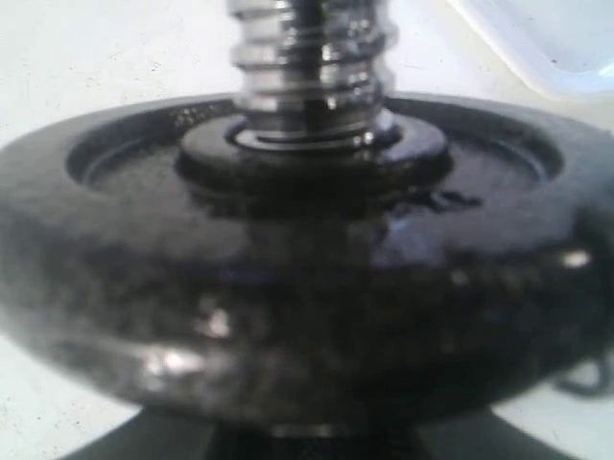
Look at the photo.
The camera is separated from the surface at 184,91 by 10.1 inches.
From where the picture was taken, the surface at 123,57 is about 10.7 inches away.
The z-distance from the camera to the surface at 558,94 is 8.6 inches.
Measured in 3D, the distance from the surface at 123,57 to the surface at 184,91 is 1.8 inches.
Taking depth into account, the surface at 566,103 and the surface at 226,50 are 6.8 inches apart.
